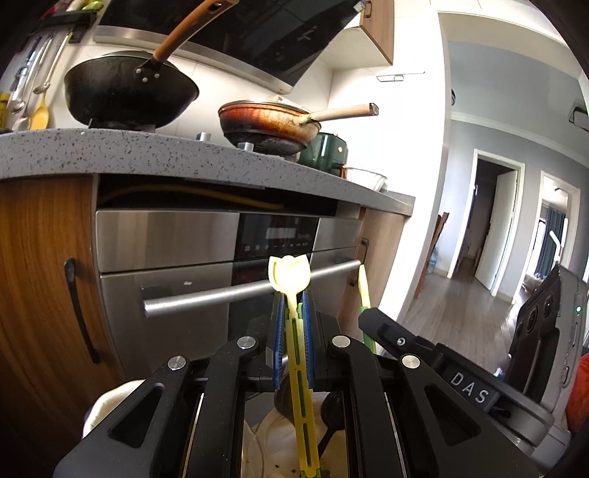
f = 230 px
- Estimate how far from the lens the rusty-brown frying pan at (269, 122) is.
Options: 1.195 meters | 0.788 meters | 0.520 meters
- 0.520 meters
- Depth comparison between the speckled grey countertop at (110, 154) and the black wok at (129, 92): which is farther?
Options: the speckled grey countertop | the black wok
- the black wok
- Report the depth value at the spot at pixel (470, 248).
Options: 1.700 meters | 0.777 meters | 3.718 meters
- 3.718 meters
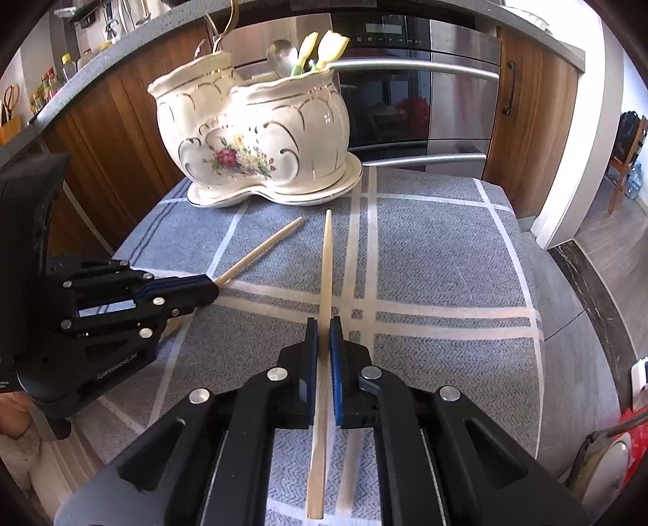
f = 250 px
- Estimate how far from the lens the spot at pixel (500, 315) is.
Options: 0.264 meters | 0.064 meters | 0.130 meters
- 0.130 meters
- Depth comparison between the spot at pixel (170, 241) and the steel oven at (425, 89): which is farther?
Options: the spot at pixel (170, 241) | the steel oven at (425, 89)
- the steel oven at (425, 89)
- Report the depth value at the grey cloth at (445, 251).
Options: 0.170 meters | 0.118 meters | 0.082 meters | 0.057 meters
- 0.170 meters
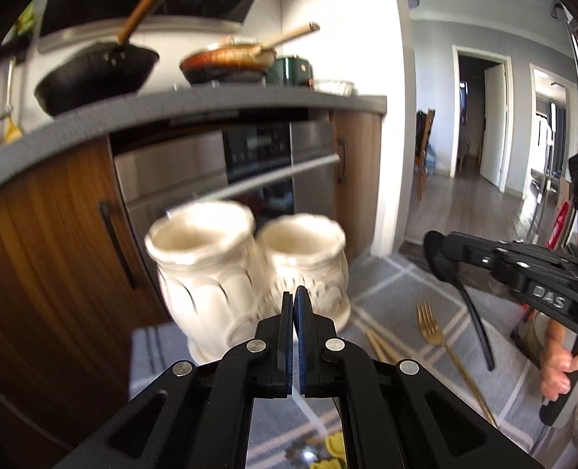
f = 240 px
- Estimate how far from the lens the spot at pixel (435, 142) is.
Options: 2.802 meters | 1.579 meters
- 2.802 meters
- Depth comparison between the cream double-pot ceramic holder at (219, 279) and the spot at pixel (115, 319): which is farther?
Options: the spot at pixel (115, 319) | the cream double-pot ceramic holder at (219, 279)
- the spot at pixel (115, 319)
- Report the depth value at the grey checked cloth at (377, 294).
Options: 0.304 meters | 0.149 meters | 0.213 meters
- 0.304 meters
